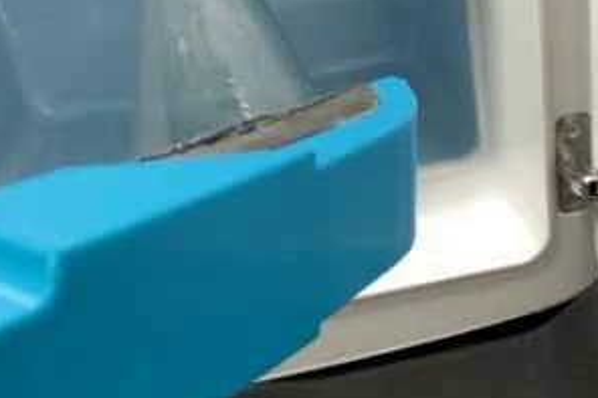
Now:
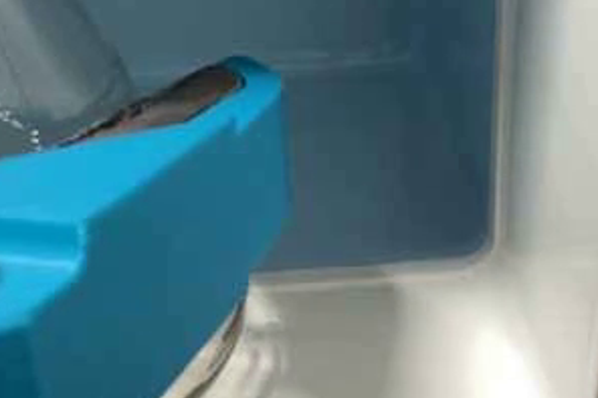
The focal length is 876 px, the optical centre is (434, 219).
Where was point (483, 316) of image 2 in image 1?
[480, 189]
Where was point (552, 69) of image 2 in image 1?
[499, 17]
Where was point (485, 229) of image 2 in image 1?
[475, 138]
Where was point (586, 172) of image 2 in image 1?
[523, 62]
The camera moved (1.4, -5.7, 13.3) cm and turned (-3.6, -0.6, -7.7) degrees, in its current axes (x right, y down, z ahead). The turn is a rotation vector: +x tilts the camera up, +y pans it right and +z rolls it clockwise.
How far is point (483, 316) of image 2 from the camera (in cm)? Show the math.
Match in image 1: (480, 189)
Lens distortion: small
Corrected for the turn = (480, 189) rotated by (3.6, 0.6, 7.7) degrees = (497, 141)
Parallax in y = 141 − 316 = -175 px
Pixels from centre = 141 − 219 = -78 px
Depth = (focal length × move down − pixels from centre × move ahead) / parallax = (876 × (-5.7) − (-78) × 13.3) / (-175) = (-4993.2 − (-1037.4)) / (-175) = -3955.8 / (-175) = 22.6 cm
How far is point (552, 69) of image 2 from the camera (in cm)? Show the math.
Match in image 1: (499, 17)
Lens distortion: small
Corrected for the turn = (499, 17) rotated by (3.6, 0.6, 7.7) degrees = (540, -31)
Parallax in y = -31 − 69 = -100 px
Pixels from centre = -31 − 219 = -250 px
Depth = (focal length × move down − pixels from centre × move ahead) / parallax = (876 × (-5.7) − (-250) × 13.3) / (-100) = (-4993.2 − (-3325)) / (-100) = -1668.2 / (-100) = 16.7 cm
